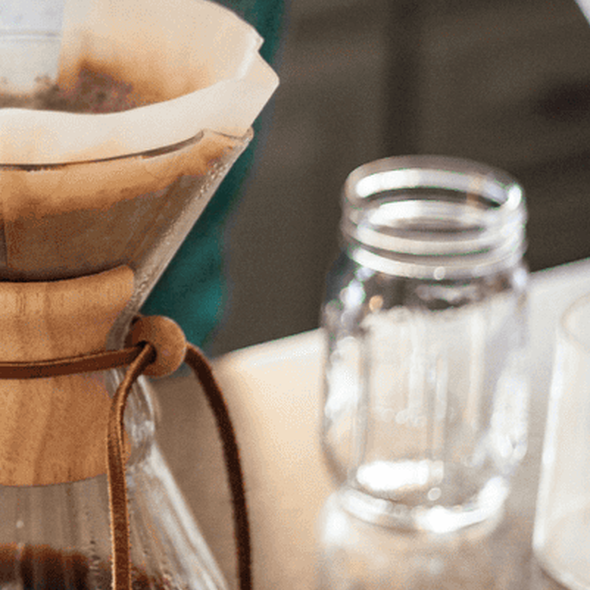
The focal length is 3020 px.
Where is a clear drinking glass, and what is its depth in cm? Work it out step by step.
Location: (425, 345)
Edge pixels: (423, 531), (434, 158)
Span in the image = √((434 - 423)² + (531 - 158)²) = 373 px
Actual span ≈ 13.5 cm
Depth = focal length × actual span / span in the image = 3020 × 13.5 / 373 = 109.3 cm
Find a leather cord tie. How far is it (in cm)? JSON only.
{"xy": [136, 359], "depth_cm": 89.2}
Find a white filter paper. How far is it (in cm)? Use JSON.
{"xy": [24, 56], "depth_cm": 94.8}
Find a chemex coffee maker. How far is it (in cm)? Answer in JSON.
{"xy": [28, 380], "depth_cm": 88.6}
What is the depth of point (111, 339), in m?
0.898
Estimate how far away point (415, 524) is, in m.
1.051
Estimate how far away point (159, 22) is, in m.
0.927
